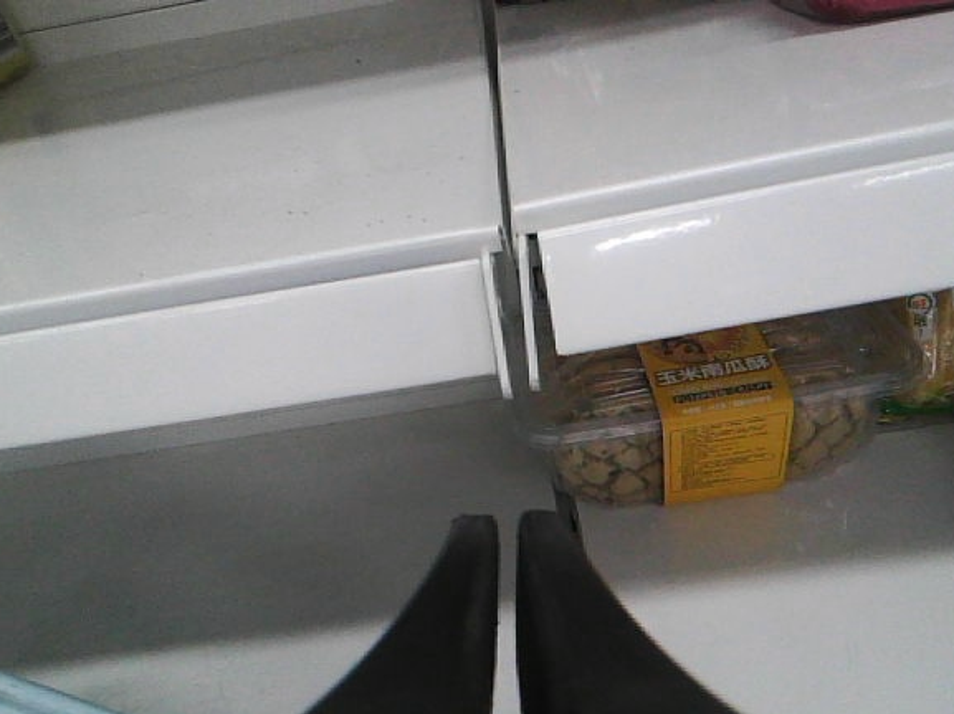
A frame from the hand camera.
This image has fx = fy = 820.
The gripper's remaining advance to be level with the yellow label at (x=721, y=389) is 12.9 inches.
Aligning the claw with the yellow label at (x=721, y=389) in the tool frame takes 5.0 inches to the right and 4.3 inches down.
